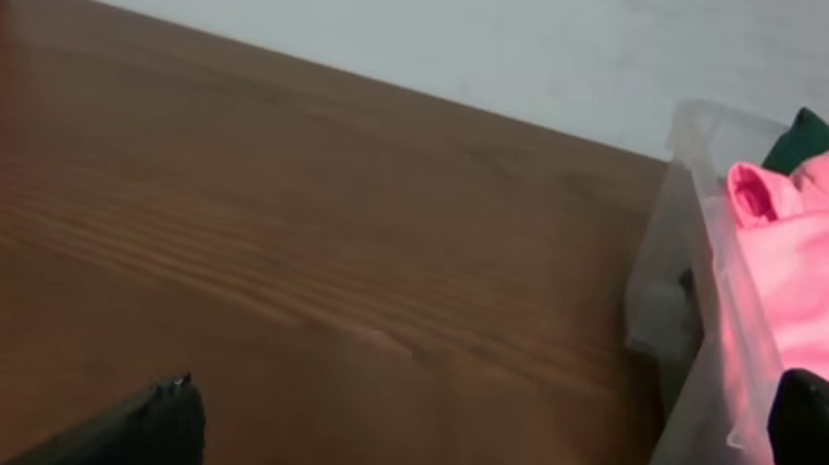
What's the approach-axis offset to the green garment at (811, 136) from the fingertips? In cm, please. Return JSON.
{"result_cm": 24.3}

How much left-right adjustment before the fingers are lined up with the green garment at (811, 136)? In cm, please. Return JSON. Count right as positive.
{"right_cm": 19.2}

